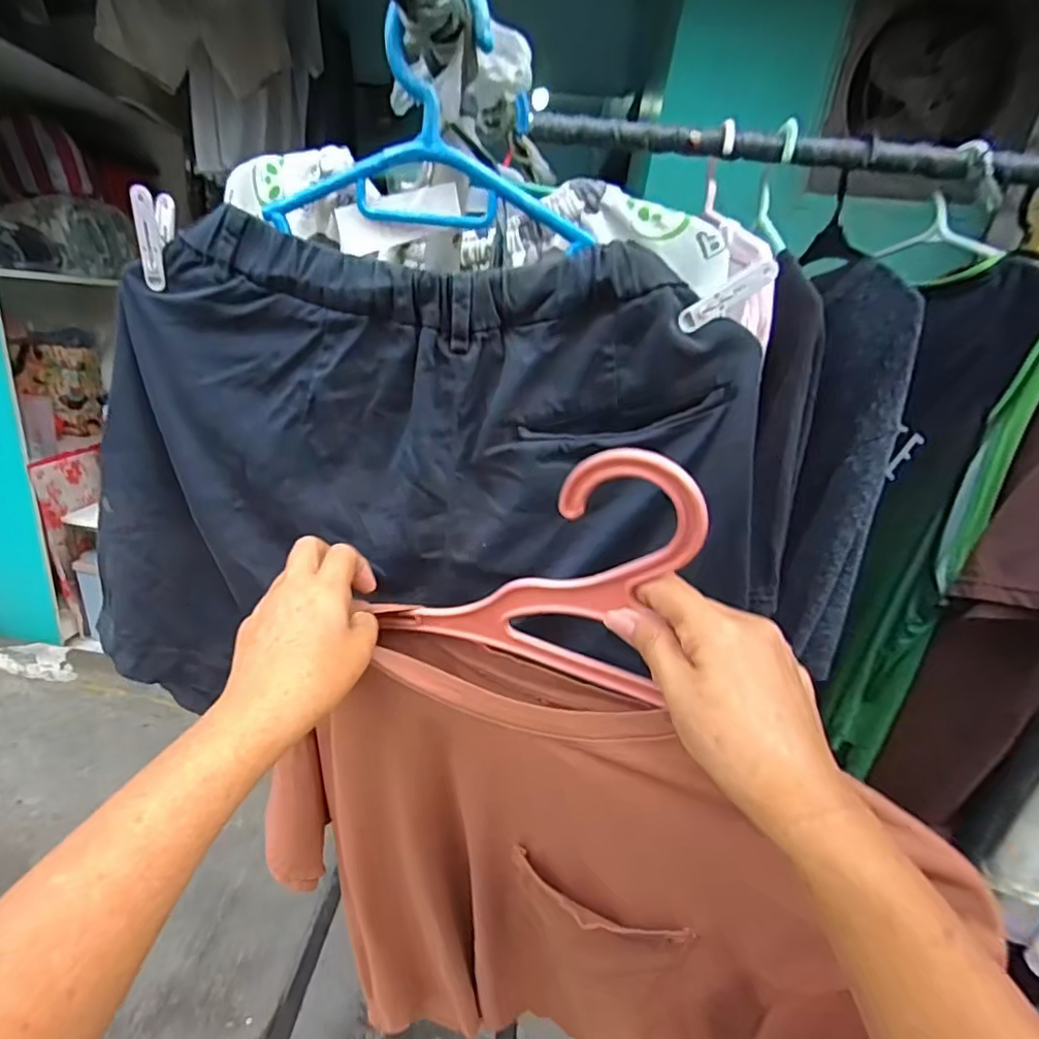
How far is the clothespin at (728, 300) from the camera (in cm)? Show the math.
Endpoints: (681, 330), (777, 262)
Real size ≈ 6.6 cm
Size in the image = √((777 - 681)² + (330 - 262)²) = 118 px
Focal length ≈ 600 px
Depth = focal length · real size / size in the image = 600 · 6.6 / 118 = 33.6 cm
